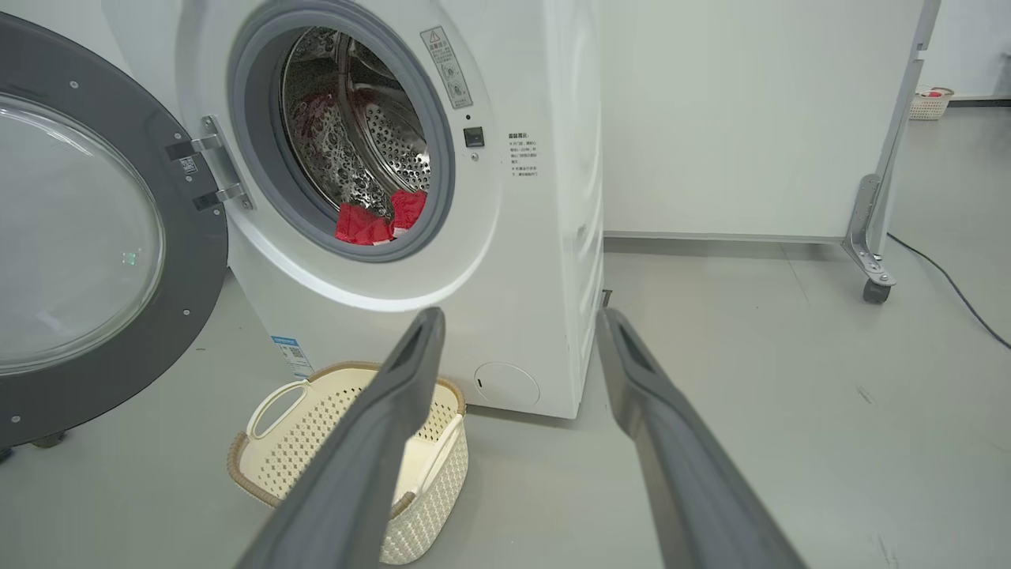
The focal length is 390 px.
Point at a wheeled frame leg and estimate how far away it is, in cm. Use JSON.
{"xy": [879, 285], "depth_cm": 75.5}
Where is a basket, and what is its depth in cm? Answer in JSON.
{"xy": [272, 453], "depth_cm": 54.3}
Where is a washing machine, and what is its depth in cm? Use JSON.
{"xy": [216, 121], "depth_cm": 51.2}
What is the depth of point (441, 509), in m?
0.498
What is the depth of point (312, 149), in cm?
63.1
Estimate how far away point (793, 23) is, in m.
0.697
